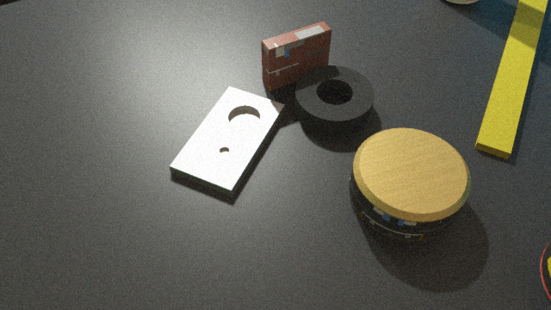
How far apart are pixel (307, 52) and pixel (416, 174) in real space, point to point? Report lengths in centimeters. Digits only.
15.6

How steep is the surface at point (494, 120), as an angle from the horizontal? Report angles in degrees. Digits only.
0

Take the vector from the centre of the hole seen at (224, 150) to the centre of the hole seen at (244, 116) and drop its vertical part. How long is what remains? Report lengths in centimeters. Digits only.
4.0

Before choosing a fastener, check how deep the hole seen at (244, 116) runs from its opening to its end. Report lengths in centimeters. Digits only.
0.6

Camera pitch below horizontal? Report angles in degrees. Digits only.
52

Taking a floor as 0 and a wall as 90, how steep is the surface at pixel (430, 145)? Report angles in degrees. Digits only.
0

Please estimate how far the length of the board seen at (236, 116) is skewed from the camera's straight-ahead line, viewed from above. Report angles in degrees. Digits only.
25

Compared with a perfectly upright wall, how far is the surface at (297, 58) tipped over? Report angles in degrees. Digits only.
0

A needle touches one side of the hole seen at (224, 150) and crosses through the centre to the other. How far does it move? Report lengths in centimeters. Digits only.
0.8

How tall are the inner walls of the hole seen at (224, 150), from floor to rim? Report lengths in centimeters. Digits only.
0.3

